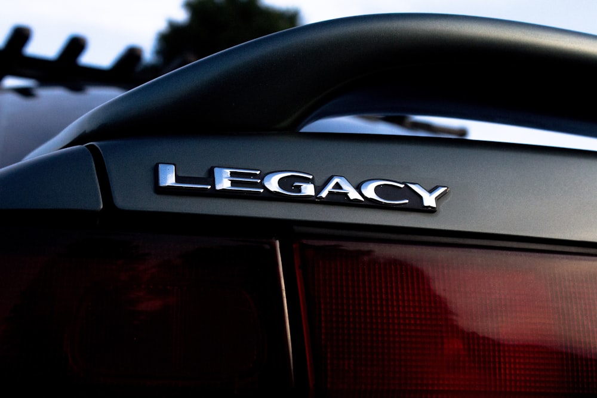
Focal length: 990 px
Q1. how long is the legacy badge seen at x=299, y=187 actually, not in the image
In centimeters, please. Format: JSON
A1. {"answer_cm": 16.0}

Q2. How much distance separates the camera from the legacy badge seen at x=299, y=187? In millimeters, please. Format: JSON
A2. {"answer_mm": 545}

